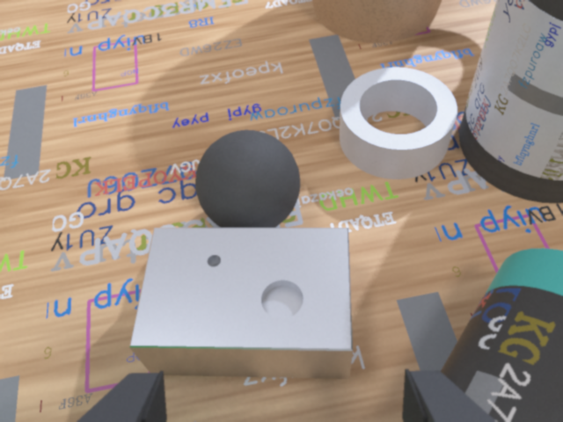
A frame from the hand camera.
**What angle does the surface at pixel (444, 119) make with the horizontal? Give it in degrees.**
About 0 degrees

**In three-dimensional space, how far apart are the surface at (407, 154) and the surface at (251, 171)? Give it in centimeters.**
About 6.7 cm

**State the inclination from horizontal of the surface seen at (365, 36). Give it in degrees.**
About 80 degrees

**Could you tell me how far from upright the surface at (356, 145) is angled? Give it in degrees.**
About 0 degrees

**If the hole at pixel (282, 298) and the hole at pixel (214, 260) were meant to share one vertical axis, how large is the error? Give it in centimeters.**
About 2.7 cm

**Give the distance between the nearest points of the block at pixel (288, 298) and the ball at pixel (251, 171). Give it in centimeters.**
About 0.5 cm

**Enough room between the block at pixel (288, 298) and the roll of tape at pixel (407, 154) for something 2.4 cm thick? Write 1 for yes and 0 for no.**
1

